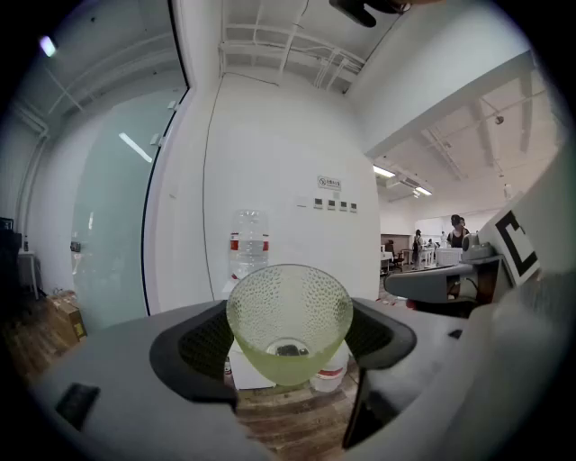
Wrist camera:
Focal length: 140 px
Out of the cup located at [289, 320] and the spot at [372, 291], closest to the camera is the cup located at [289, 320].
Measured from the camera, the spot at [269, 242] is 1.06 metres away.
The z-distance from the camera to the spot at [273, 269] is 0.11 metres.
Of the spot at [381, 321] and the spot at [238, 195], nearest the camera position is the spot at [381, 321].
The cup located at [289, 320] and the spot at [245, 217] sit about 0.77 metres from each other.
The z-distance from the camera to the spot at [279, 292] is 0.10 metres.
